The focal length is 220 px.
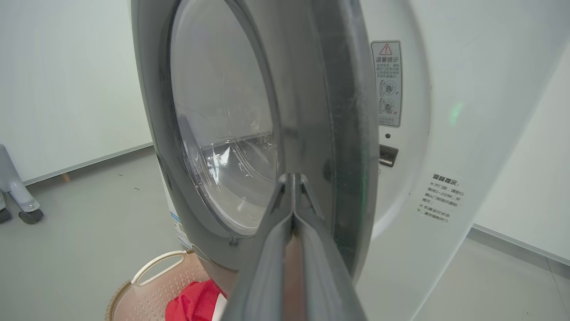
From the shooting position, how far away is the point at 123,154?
3.630 ft

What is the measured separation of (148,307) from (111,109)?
870mm

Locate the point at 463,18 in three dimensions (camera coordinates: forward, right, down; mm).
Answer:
(147, 126, -99)

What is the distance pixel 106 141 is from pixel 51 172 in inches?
9.02

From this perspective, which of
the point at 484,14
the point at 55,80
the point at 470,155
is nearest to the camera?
the point at 484,14

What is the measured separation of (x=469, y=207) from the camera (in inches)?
7.23

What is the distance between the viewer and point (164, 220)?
749 millimetres

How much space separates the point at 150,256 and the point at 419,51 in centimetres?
76.2

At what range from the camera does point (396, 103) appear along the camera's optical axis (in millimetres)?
204

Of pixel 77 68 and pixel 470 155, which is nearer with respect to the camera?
pixel 470 155

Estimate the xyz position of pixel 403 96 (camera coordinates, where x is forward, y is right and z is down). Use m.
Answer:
(0.198, 0.109, -0.057)

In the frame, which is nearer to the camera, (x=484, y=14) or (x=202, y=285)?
(x=484, y=14)

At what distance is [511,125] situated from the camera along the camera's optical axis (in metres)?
0.15

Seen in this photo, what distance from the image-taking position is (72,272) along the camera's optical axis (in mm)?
548

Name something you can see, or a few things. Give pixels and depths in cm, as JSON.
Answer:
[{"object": "washing machine", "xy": [445, 133], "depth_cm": 17.6}]

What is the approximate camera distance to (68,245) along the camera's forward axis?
616 mm

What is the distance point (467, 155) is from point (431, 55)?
0.278ft

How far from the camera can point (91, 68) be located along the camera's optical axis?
33.26 inches
